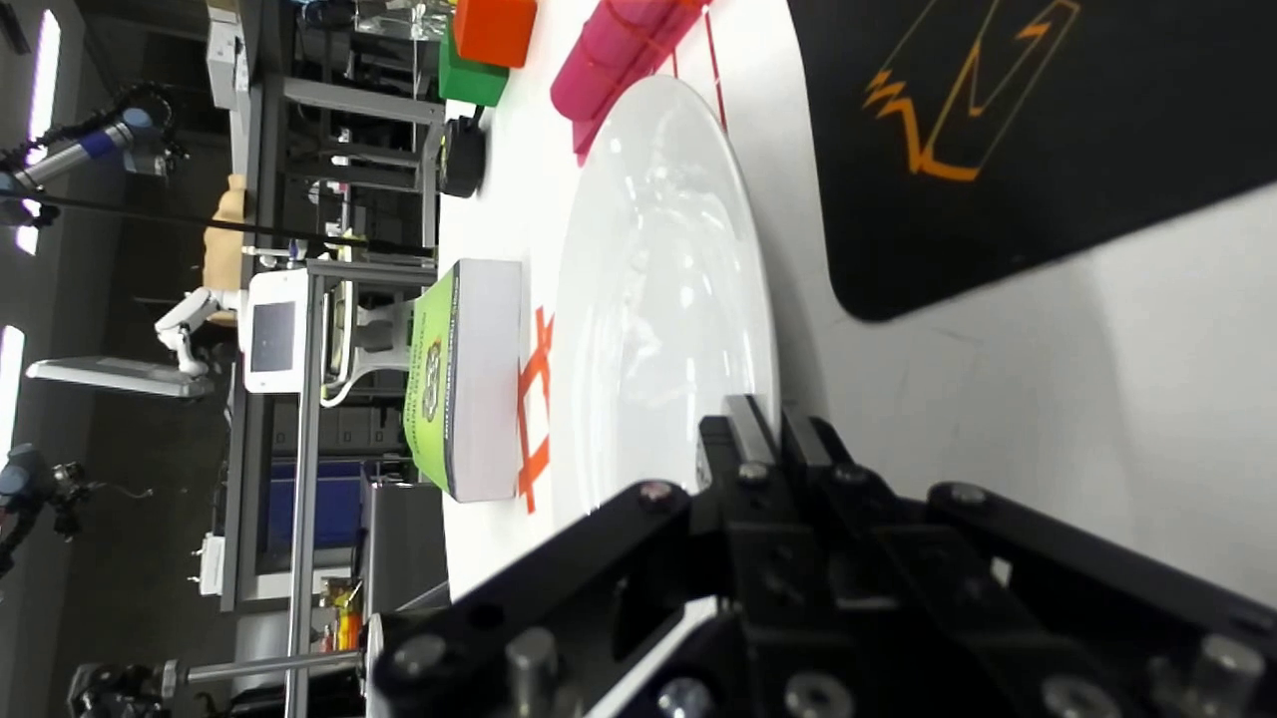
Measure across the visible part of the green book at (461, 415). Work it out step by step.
Real span ≈ 17.7 cm
Opposite edges: (460, 501), (463, 259)
Span in pixels = √((463 − 460)² + (501 − 259)²) = 242 px
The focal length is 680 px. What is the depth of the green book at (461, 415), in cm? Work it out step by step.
Distance from the camera = focal length × real span / span in pixels = 680 × 17.7 / 242 = 49.7 cm
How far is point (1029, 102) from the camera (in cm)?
14.0
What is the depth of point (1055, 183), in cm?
13.5
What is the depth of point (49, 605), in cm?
449.6
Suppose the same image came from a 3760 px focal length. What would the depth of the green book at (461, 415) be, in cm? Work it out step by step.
Distance from the camera = focal length × real span / span in pixels = 3760 × 17.7 / 242 = 275.0 cm
